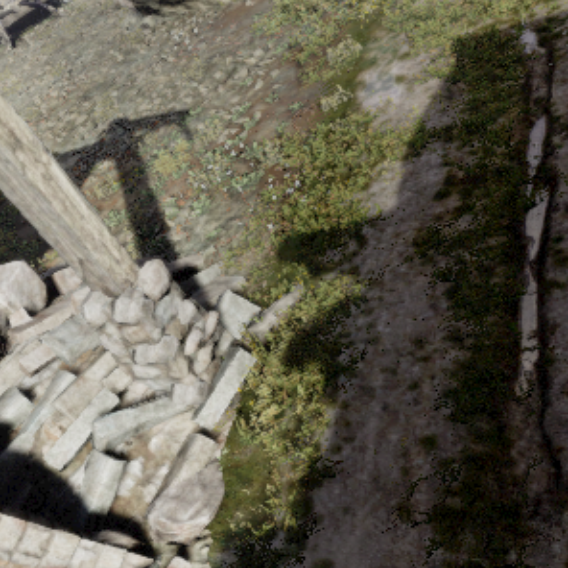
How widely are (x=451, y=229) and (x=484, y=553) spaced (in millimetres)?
2679

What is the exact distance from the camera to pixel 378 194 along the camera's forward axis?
602 centimetres

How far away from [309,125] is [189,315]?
11.8 feet

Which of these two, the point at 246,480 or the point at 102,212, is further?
the point at 102,212

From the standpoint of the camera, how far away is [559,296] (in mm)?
4368

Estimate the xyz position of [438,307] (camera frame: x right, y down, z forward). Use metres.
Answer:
(1.26, 0.19, 4.80)

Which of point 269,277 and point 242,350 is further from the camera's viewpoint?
point 269,277

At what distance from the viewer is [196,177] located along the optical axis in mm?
7844

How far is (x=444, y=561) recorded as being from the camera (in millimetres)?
3547

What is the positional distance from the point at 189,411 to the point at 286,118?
439 cm

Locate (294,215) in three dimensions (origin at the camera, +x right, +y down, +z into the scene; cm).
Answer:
(15, -73, 661)

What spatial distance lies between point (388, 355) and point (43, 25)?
55.4ft

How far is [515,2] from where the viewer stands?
725 centimetres

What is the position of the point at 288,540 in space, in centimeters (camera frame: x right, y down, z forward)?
(6, 169, 406)

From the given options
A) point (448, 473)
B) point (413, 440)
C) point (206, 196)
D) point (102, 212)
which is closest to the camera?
point (448, 473)

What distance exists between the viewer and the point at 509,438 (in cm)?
386

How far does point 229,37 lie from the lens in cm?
1066

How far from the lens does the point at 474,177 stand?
561 centimetres

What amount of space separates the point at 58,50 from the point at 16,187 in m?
12.2

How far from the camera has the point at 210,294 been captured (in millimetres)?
6136

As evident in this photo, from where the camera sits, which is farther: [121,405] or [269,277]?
[269,277]

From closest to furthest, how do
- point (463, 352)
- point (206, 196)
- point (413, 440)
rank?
point (413, 440) → point (463, 352) → point (206, 196)

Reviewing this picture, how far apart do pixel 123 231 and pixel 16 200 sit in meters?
3.60
